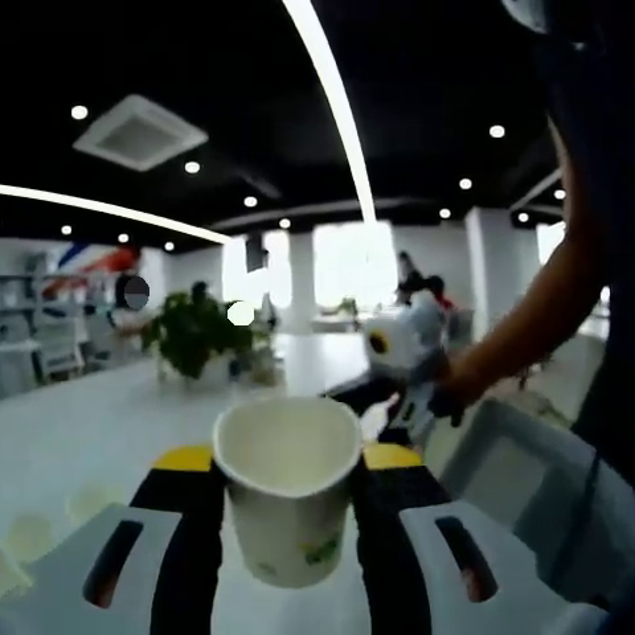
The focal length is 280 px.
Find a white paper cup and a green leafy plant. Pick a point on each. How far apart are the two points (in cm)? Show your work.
White paper cup: pixel (287, 450), depth ≈ 10.9 cm
Green leafy plant: pixel (191, 331), depth ≈ 73.1 cm
Gap across the image ≈ 23.9 cm
Depth gap = 73.1 - 10.9 = 62.2 cm
Straight-line distance = √(gap across the image² + depth gap²) = √(23.9² + 62.2²) = 66.6 cm
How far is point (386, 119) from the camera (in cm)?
210.9
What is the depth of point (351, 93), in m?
1.776
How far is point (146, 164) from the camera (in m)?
2.189
